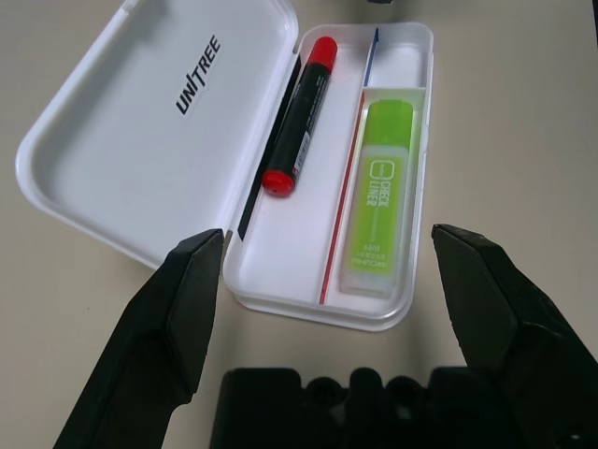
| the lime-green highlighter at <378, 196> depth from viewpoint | 17.9 cm |
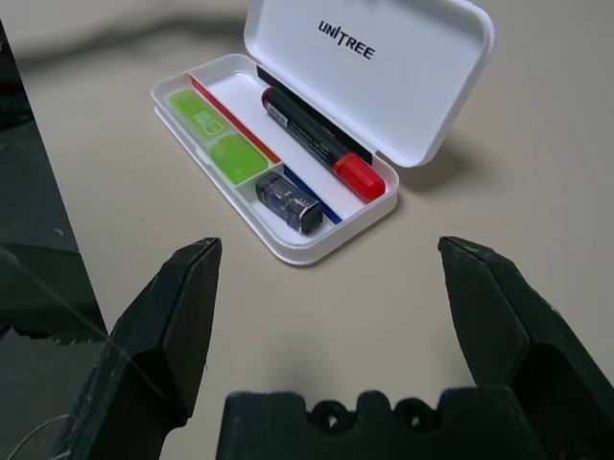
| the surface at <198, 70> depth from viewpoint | 30.1 cm |
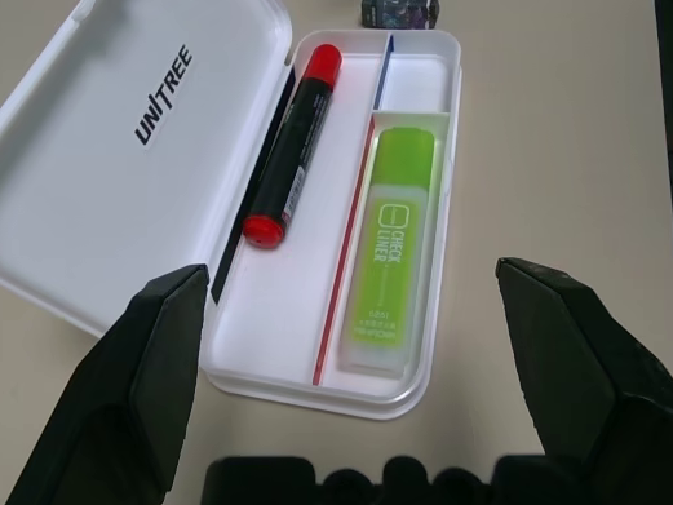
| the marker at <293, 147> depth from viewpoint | 23.2 cm |
